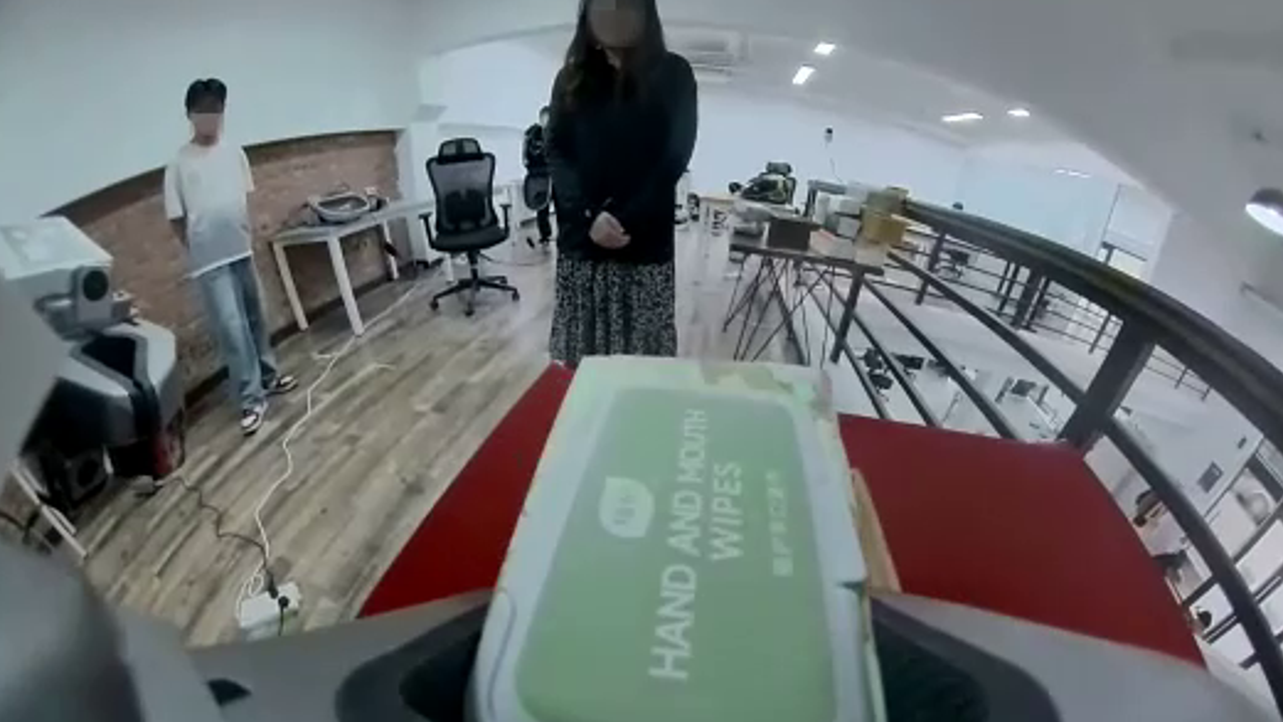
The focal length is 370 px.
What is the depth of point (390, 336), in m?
2.15
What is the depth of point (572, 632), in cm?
7.2
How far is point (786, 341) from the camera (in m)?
2.36
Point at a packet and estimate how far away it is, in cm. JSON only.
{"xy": [678, 580], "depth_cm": 8.3}
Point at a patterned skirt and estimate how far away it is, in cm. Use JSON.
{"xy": [614, 311], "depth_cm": 118.9}
